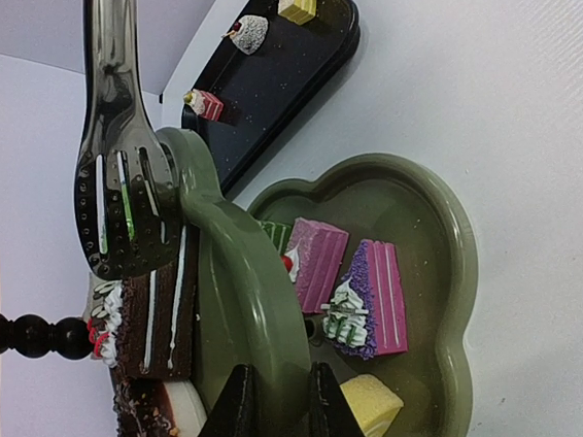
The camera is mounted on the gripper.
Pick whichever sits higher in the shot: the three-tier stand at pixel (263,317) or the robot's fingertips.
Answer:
the three-tier stand at pixel (263,317)
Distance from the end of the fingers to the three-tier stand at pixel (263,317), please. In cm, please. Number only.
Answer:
2.0
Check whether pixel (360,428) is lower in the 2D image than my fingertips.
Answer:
yes
